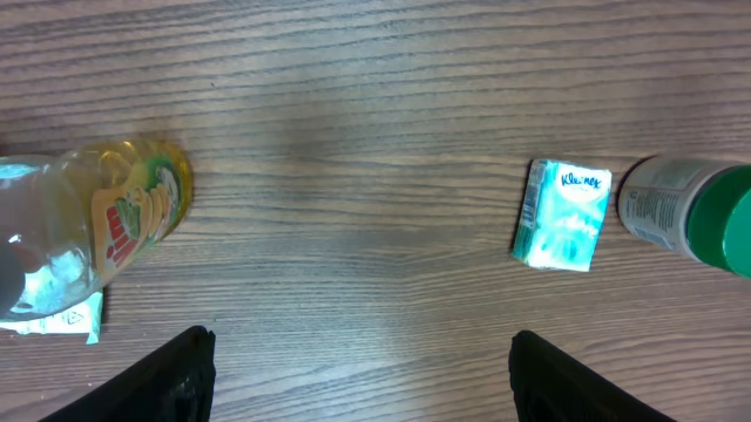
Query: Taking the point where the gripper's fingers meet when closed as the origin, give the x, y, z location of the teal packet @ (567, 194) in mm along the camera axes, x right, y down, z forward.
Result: (133, -45, 163)
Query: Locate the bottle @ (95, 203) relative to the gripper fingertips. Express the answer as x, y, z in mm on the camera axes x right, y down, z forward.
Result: (-107, -37, 51)
